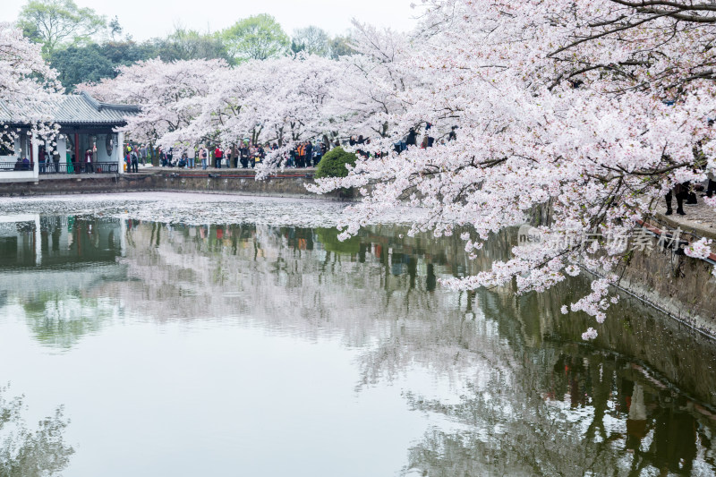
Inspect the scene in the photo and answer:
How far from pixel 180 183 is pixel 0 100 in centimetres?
1082

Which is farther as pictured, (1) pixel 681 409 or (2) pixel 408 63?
(2) pixel 408 63

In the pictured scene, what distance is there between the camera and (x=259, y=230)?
2541 centimetres

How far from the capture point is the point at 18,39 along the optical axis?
23203 millimetres

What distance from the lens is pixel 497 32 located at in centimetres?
1151

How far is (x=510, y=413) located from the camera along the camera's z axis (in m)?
8.43

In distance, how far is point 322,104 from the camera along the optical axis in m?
39.8

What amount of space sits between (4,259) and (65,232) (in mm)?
6002

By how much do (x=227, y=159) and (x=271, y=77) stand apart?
7515mm

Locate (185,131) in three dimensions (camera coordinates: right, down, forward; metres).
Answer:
(-9.89, -6.16, 43.50)

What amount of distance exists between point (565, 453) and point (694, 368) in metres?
3.68

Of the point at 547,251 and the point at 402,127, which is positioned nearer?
the point at 547,251

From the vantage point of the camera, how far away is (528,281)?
27.5ft

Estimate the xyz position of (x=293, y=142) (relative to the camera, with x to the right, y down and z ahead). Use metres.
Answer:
(-3.45, -5.10, 40.34)

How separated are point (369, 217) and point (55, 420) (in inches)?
175

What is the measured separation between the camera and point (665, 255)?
12.8m

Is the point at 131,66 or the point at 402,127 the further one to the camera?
the point at 131,66

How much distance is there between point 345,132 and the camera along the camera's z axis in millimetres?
37688

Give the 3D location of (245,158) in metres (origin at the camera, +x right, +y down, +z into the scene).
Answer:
(-6.67, -4.73, 45.03)

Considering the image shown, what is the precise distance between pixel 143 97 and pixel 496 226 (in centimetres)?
4642

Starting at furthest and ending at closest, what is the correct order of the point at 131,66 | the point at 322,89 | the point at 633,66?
the point at 131,66
the point at 322,89
the point at 633,66

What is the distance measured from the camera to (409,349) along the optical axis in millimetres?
10859

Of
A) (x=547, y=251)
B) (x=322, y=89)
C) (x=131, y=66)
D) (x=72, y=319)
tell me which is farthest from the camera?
(x=131, y=66)
